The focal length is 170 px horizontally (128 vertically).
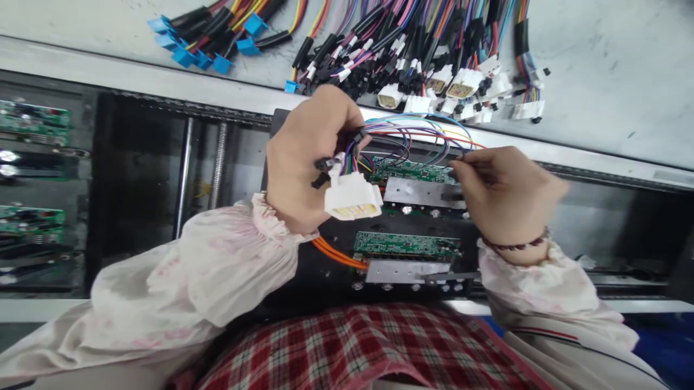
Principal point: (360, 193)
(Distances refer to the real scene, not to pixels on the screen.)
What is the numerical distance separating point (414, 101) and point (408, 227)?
21.6 cm

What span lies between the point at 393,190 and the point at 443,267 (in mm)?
155

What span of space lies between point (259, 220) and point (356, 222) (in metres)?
0.132

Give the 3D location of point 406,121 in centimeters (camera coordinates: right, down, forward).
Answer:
(4.3, -8.9, 15.9)

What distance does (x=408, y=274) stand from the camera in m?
0.216

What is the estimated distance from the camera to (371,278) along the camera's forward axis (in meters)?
0.209

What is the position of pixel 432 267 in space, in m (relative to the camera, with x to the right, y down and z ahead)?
(0.094, 0.128, 0.221)

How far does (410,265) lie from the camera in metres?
0.216

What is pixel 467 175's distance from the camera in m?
0.173

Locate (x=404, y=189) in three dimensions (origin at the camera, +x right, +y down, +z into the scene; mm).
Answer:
(52, -6, 199)

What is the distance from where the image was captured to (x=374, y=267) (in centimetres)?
20.9

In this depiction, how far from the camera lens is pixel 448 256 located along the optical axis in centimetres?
25.8

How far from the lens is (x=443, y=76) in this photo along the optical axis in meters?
0.199

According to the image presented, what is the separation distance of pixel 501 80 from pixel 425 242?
0.918 feet

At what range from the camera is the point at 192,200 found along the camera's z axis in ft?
0.966

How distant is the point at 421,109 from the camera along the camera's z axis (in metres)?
0.209
